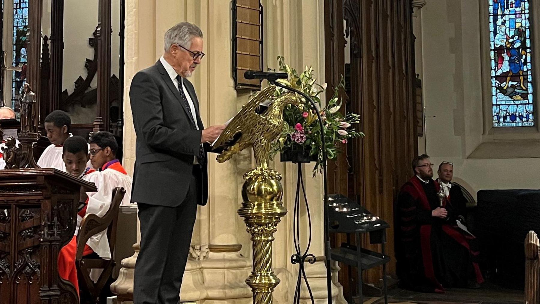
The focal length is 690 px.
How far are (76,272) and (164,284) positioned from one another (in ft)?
4.92

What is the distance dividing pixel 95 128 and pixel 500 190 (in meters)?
5.52

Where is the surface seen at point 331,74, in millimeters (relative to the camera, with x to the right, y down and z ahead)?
(606, -763, 6758)

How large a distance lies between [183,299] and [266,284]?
2.80 ft

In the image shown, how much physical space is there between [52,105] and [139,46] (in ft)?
16.1

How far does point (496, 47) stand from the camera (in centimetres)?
1214

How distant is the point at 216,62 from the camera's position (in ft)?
16.4

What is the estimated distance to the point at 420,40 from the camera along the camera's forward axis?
12.1m

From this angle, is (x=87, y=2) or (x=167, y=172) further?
(x=87, y=2)

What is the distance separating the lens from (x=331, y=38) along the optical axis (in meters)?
6.79

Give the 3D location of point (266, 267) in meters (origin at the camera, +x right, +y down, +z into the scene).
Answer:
(-0.02, 0.68, 4.06)

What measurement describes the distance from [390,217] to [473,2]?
5.26 metres

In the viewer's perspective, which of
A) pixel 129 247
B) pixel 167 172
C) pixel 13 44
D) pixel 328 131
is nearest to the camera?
pixel 167 172

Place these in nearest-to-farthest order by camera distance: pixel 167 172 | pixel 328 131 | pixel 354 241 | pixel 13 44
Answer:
1. pixel 167 172
2. pixel 328 131
3. pixel 354 241
4. pixel 13 44

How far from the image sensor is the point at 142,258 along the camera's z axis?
3.43 m

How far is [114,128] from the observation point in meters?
8.80

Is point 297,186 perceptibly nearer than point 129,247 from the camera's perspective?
Yes

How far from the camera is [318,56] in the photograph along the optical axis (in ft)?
18.6

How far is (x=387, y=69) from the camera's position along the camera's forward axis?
919cm

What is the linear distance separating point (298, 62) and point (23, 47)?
5875 millimetres

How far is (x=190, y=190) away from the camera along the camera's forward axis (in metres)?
3.60

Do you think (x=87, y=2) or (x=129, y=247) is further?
(x=87, y=2)

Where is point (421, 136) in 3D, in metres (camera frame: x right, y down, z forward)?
(2.58, -0.26, 11.73)
